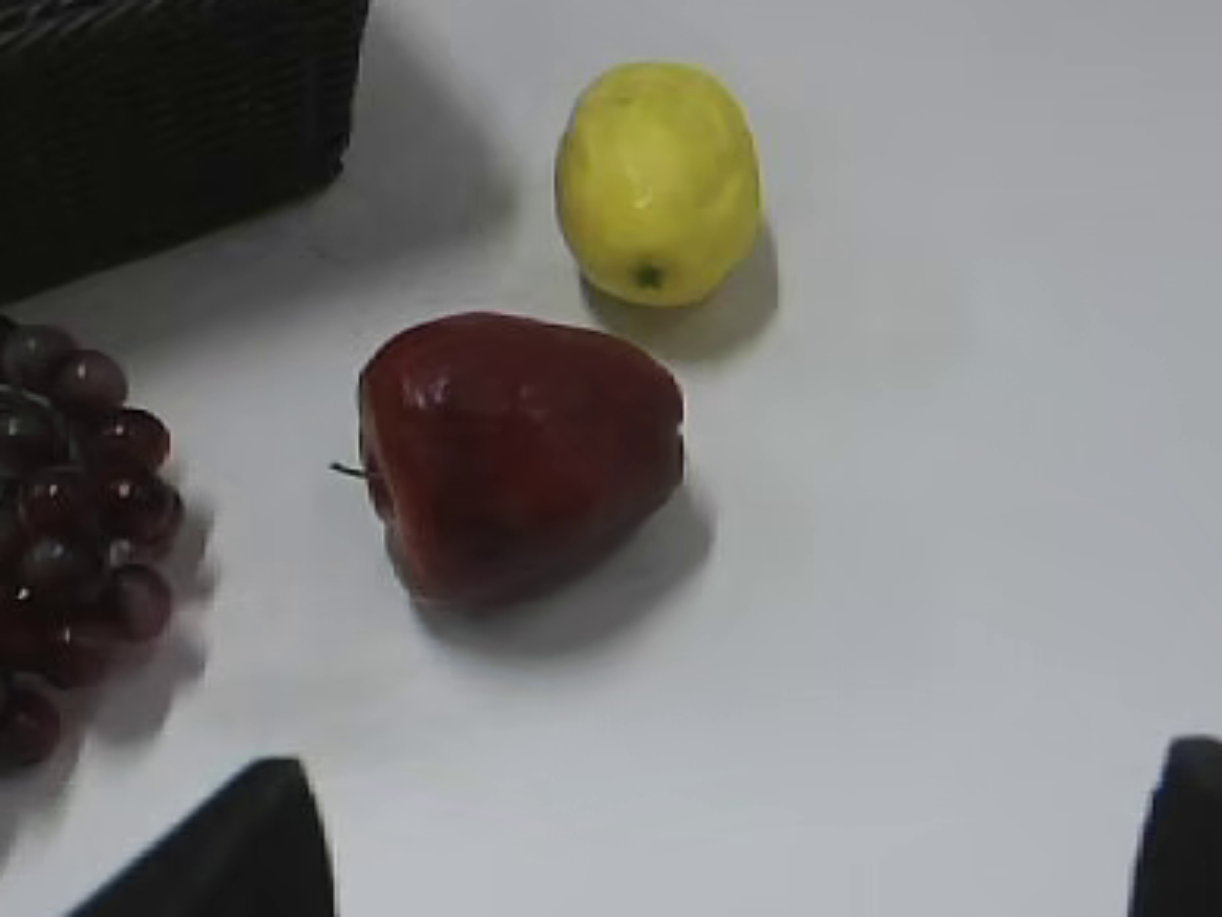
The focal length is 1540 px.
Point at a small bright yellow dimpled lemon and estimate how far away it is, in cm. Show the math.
Location: (662, 181)
Opposite edges: (661, 64), (661, 307)
Size in the image = 307 − 64 = 243 px
Physical size ≈ 7.0 cm
Distance from the camera = focal length × physical size ÷ size in the image = 1540 × 7.0 ÷ 243 = 44.4 cm
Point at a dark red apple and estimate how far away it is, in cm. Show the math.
Location: (518, 458)
Opposite edges: (363, 468), (684, 453)
Size in the image = √((684 − 363)² + (468 − 453)²) = 321 px
Physical size ≈ 7.9 cm
Distance from the camera = focal length × physical size ÷ size in the image = 1540 × 7.9 ÷ 321 = 37.9 cm
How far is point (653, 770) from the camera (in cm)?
37.9
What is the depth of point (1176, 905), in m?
0.11
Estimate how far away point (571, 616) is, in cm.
40.4
